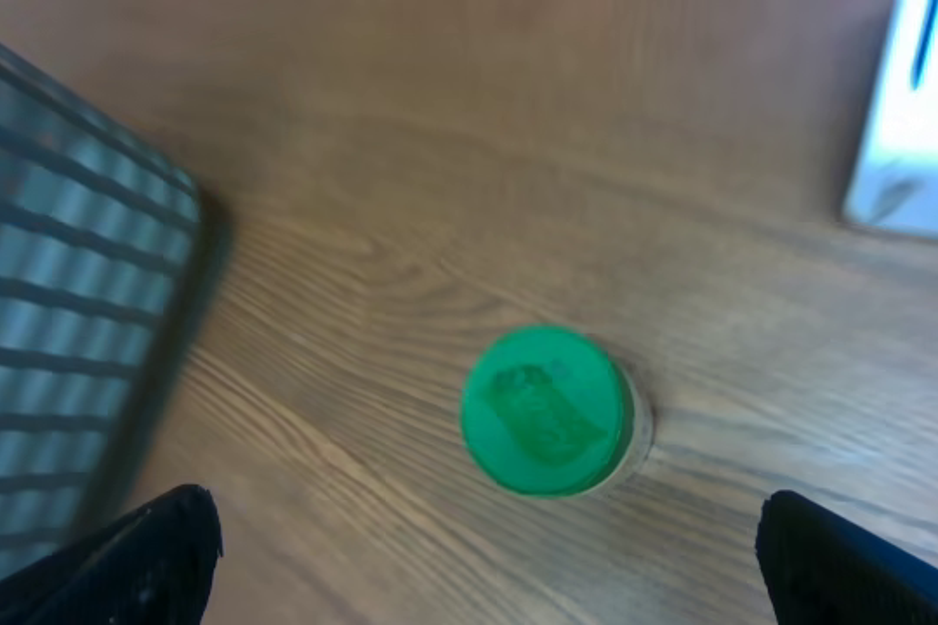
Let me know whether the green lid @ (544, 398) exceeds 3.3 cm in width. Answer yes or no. Yes.
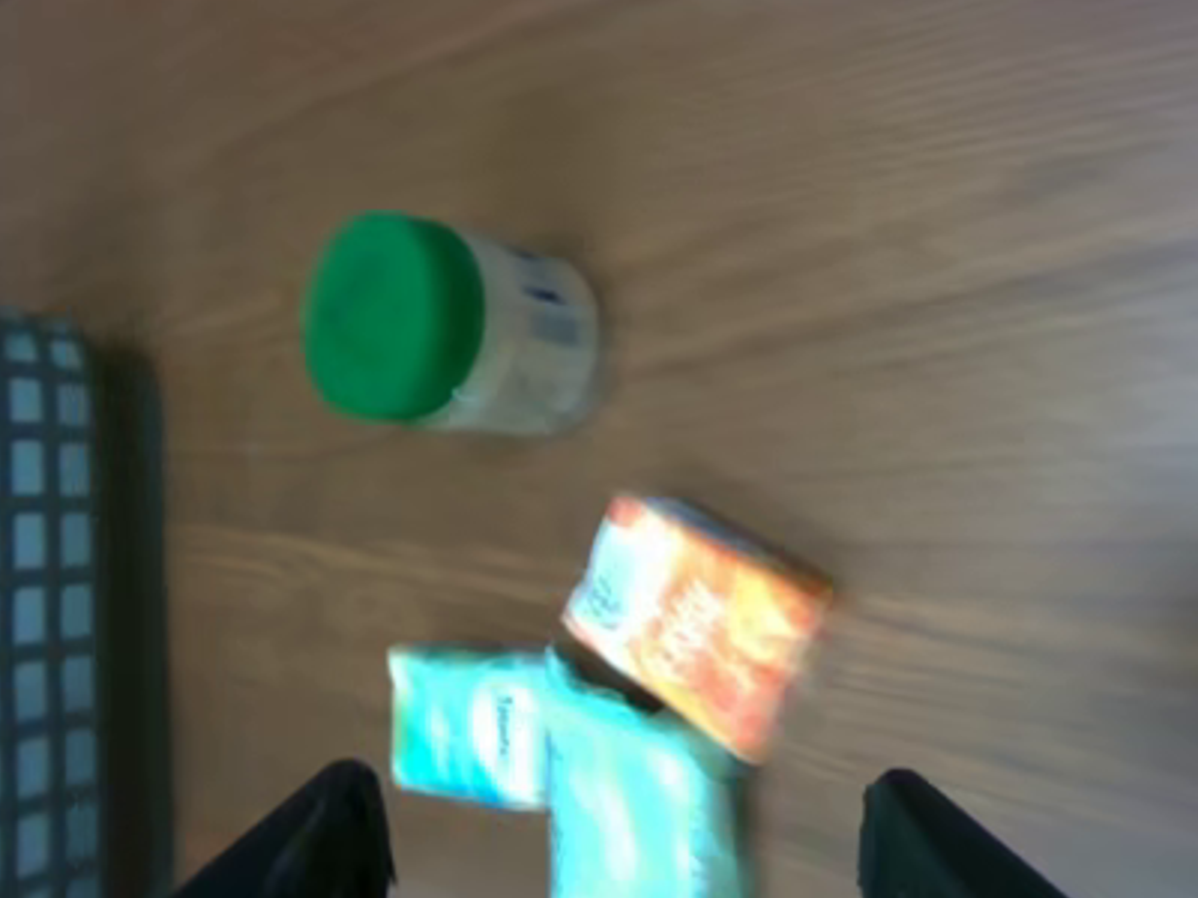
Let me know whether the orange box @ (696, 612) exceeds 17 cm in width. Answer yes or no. No.
